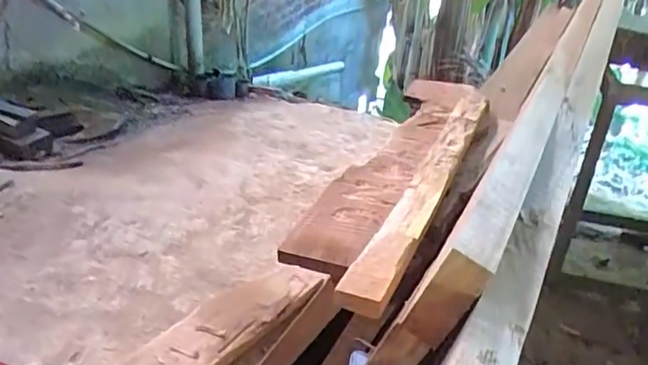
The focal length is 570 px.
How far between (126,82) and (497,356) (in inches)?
97.29

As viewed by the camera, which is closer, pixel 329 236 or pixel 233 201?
pixel 329 236

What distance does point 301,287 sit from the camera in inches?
58.16

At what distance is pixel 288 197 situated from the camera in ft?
6.24

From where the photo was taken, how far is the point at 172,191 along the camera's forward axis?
6.069 ft

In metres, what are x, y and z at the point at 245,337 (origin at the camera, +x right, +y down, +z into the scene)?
(-0.181, 0.359, 1.317)

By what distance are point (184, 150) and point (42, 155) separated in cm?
47.1

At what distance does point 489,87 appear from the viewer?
1101mm

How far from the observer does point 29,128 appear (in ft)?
6.24

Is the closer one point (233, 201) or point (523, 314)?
point (523, 314)

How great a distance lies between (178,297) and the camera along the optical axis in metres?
1.45

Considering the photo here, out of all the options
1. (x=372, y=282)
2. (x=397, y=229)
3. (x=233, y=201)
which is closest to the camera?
(x=372, y=282)

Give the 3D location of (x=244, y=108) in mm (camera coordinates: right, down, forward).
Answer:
(-379, -355, 2728)

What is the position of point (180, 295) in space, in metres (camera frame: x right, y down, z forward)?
(-0.368, 0.288, 1.458)

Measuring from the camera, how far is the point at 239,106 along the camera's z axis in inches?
108.50

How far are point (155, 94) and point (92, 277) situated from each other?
1.29 meters

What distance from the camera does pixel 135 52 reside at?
2610mm

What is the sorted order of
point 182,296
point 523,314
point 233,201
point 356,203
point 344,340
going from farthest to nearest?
point 233,201
point 182,296
point 344,340
point 356,203
point 523,314

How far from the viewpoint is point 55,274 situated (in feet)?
4.89

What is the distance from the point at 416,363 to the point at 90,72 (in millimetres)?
2295

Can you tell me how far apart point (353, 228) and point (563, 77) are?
1.405 feet

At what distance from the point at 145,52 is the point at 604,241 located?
211.5 centimetres
